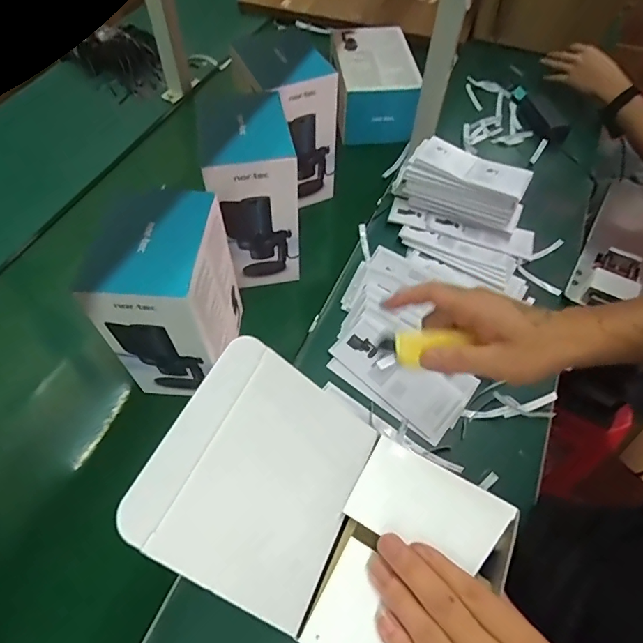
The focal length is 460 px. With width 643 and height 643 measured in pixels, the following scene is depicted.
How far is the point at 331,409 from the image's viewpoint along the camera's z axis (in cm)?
34.4

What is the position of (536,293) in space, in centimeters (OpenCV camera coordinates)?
(34.4, -4.5, 73.6)

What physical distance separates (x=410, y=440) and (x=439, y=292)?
294mm

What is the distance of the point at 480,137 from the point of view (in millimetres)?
940

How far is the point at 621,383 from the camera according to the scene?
379mm

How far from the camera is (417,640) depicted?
277mm

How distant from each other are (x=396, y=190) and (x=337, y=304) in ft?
0.885

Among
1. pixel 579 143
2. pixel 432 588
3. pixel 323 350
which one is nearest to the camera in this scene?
pixel 432 588

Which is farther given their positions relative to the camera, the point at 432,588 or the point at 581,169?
the point at 581,169

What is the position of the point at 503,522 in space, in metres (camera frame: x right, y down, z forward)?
(0.130, 0.143, 0.329)

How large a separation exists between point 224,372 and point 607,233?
1204 mm

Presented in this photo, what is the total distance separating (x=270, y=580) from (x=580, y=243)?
787mm

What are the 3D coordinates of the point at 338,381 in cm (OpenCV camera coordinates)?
(2.4, 8.4, 64.2)

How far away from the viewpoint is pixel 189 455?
0.931ft

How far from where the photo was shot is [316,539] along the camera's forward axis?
1.028ft

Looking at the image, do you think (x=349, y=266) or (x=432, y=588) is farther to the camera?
(x=349, y=266)

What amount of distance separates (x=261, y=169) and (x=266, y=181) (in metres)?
0.019

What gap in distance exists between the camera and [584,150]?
95.8 cm

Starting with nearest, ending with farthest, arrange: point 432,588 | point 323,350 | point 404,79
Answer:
1. point 432,588
2. point 323,350
3. point 404,79

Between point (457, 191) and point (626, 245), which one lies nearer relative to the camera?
point (457, 191)

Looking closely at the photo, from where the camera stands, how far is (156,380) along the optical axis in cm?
59.5

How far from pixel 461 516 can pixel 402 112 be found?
751 mm

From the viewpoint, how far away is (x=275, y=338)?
90.6 centimetres
